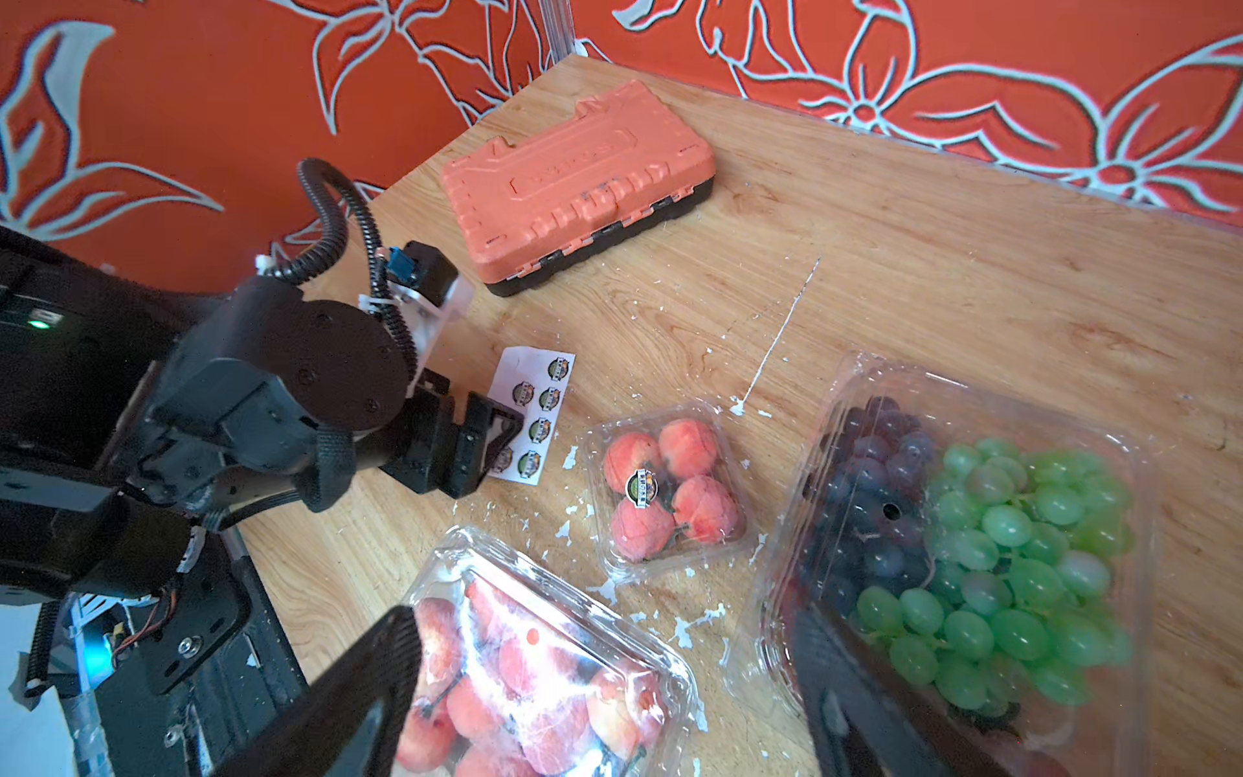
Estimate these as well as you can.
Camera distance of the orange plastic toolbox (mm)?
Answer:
Around 439 millimeters.
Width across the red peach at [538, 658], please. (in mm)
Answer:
Around 39 millimeters.
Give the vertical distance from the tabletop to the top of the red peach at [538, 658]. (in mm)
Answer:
Around 67 millimeters.
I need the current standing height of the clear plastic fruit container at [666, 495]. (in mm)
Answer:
Around 43 millimeters.
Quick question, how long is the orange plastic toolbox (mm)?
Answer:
Around 261 millimeters.
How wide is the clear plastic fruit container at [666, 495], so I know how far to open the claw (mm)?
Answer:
Around 110 millimeters.
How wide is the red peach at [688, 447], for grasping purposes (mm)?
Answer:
Around 40 millimeters.
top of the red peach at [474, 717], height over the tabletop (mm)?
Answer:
Around 59 millimeters.
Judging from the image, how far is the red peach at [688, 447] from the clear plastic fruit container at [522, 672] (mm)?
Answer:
Around 160 millimeters.
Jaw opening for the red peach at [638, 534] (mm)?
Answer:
Around 40 millimeters.
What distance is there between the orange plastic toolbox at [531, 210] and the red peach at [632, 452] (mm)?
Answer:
Around 262 millimeters.
